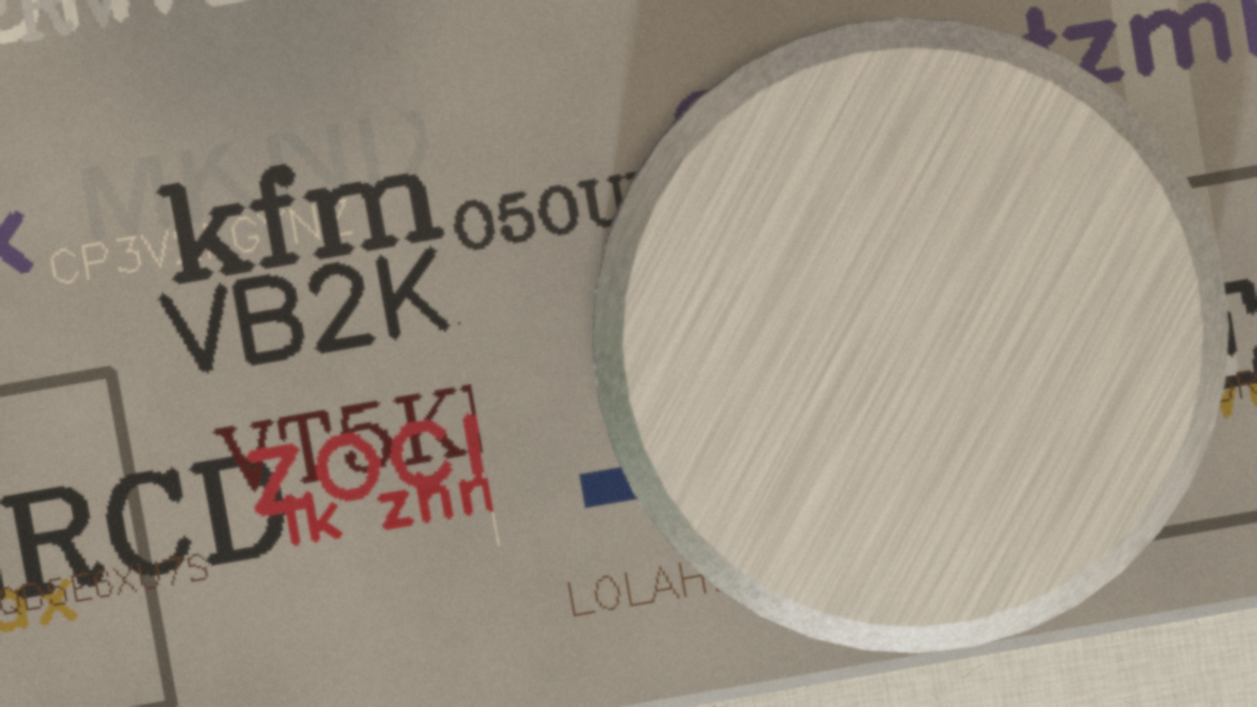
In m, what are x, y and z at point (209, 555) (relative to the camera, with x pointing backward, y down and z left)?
(-0.549, 0.029, 0.059)

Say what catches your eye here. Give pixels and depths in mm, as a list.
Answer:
- can (909,335): 512 mm

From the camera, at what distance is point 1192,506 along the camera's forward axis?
54.9 cm

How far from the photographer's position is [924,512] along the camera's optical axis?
513mm

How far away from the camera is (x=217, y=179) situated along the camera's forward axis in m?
0.545

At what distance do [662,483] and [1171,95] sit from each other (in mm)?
95

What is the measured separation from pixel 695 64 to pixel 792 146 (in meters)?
0.039

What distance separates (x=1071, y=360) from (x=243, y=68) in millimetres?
125

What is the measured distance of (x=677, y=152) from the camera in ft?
1.679

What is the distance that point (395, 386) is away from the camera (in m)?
0.547

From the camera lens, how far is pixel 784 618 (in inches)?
20.35

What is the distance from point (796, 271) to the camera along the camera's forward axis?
1.678ft

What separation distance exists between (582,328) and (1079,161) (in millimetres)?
78

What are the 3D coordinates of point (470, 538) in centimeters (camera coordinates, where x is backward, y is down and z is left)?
(-54.9, 2.6, 2.2)

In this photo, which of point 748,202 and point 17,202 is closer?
point 748,202

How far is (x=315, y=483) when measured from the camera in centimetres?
54.8

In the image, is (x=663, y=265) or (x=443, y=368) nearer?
(x=663, y=265)
